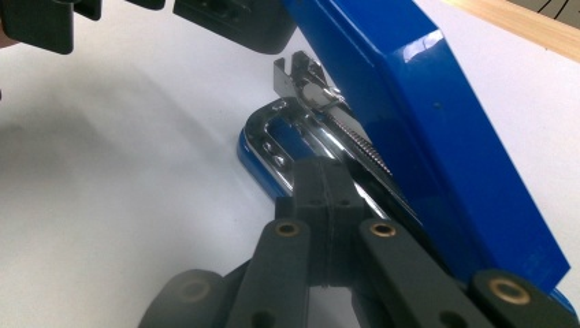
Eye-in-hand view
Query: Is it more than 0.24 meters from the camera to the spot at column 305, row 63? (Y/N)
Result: N
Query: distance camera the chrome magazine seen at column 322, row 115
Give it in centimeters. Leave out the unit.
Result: 11.2
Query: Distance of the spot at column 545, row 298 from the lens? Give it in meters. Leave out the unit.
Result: 0.047
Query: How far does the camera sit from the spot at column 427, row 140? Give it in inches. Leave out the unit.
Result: 2.8
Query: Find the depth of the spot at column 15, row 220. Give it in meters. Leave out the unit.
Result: 0.115
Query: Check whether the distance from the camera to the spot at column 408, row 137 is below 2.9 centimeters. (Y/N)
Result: N
